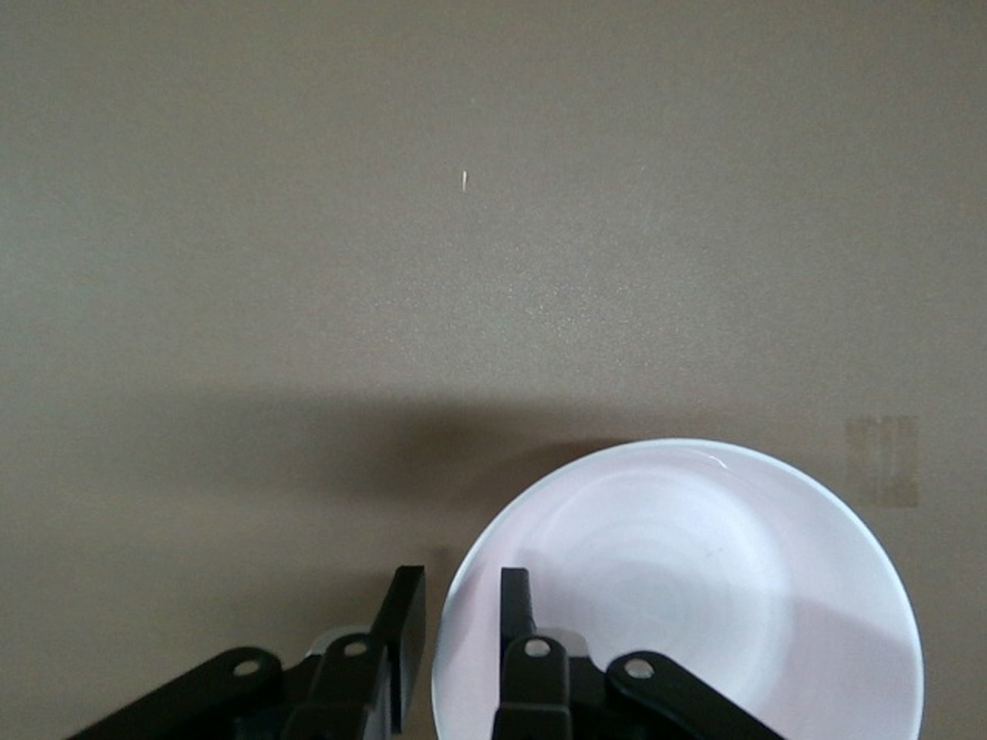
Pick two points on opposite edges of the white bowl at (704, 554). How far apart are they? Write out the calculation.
Actual span ≈ 11.0 cm
Edges: (451, 589), (902, 589)
Apparent span = 902 − 451 = 451 px
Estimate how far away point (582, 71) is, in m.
0.182
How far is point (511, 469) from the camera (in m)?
0.186
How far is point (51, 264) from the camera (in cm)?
18.5
